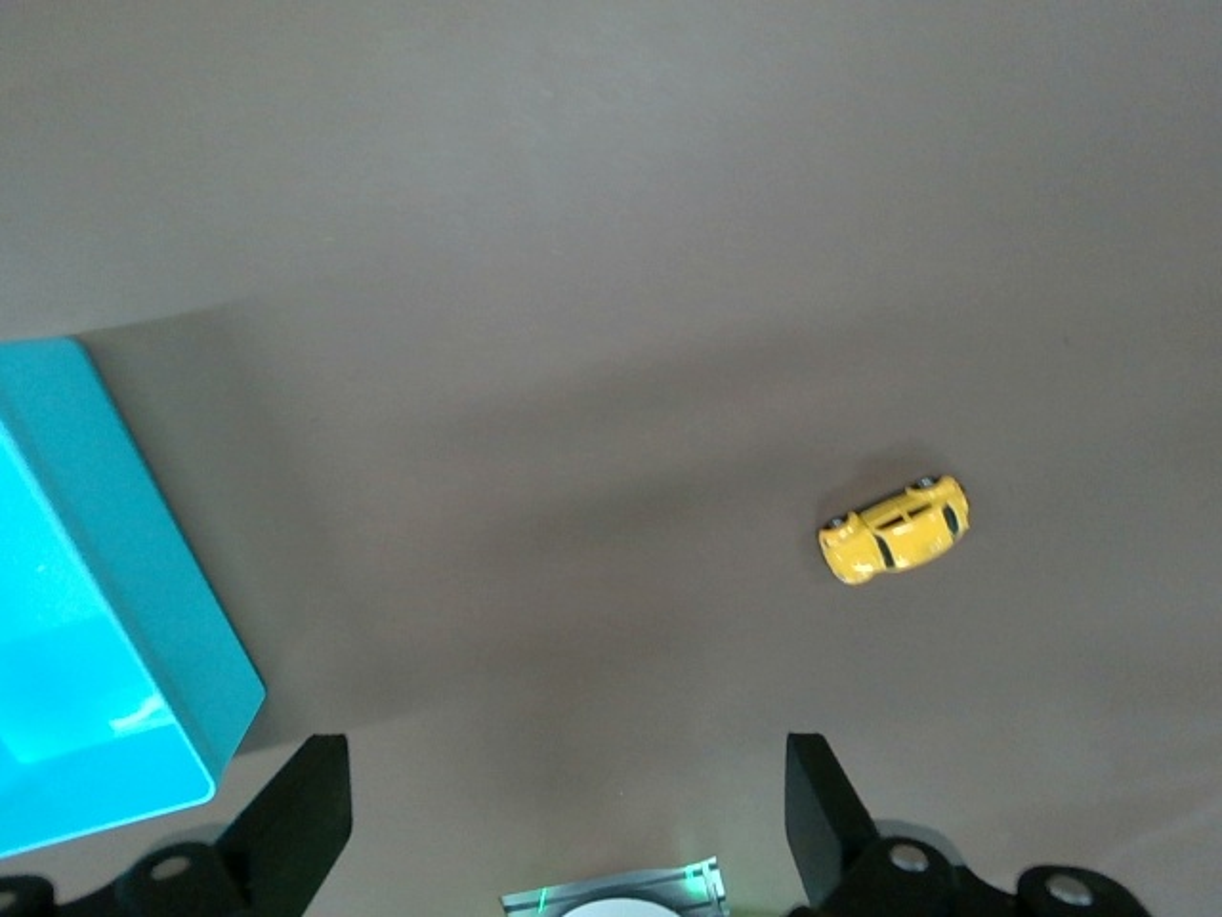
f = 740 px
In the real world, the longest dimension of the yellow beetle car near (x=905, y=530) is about 10 cm.
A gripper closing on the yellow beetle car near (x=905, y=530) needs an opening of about 5 cm.
